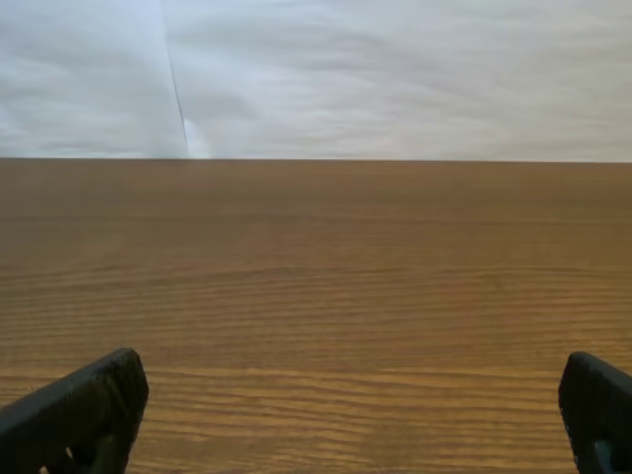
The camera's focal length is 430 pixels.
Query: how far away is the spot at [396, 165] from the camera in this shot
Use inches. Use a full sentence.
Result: Relative to the camera, the spot at [396, 165] sits at a depth of 24.0in.
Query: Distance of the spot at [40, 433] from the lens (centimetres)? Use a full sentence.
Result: From the viewpoint of this photo, the spot at [40, 433] is 7.4cm away.
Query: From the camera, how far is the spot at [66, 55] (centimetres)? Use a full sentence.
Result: Seen from the camera, the spot at [66, 55] lies at a depth of 58.5cm.
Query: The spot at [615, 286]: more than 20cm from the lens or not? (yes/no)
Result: yes
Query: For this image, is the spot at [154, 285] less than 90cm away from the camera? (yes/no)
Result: yes
